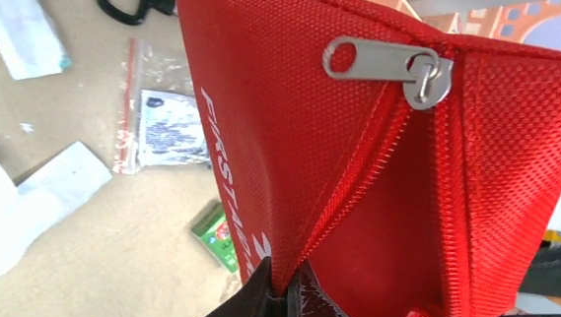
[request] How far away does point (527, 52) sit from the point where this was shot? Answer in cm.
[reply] about 9.3 cm
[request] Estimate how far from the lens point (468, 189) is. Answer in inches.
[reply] about 4.1 in
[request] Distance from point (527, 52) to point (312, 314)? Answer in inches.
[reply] about 3.0 in
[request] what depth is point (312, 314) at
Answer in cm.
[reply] about 8.9 cm
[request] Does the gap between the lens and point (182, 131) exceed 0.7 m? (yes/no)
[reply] no
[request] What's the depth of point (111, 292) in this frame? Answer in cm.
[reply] about 31.5 cm
